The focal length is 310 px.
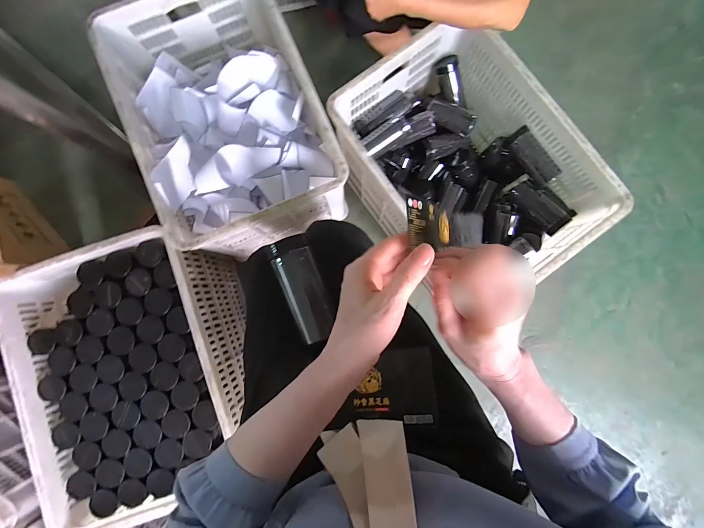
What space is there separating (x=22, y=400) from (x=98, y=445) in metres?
0.186

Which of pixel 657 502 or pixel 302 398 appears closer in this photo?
pixel 302 398

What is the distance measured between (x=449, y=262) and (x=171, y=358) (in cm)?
68.6

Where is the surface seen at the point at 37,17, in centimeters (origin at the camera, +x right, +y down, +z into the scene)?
(-115.9, -90.8, 114.9)

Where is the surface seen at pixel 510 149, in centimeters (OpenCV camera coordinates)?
(41.0, -29.6, 80.7)

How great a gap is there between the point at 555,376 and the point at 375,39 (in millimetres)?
1144

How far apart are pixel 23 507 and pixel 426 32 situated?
1.413m

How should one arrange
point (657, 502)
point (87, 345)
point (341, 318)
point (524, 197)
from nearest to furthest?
1. point (341, 318)
2. point (87, 345)
3. point (524, 197)
4. point (657, 502)

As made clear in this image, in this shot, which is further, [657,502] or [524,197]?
[657,502]

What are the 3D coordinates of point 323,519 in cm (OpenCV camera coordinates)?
(-2.7, 24.2, 29.6)

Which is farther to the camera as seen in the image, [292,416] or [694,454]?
[694,454]

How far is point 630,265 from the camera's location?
3.335 feet

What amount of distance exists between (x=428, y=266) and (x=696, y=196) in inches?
51.67

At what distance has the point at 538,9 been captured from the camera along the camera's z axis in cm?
101.7

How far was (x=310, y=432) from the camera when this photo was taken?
31.7cm

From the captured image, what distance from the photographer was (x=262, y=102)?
0.753 metres

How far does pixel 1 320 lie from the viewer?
27.54 inches

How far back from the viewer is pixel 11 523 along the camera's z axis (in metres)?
0.667

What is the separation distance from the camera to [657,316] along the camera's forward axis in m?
1.008

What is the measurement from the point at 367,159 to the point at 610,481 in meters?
0.631

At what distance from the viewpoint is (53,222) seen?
100.9 centimetres

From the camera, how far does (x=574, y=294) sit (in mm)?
1015

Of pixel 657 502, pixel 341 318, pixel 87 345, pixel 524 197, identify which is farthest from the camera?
pixel 657 502
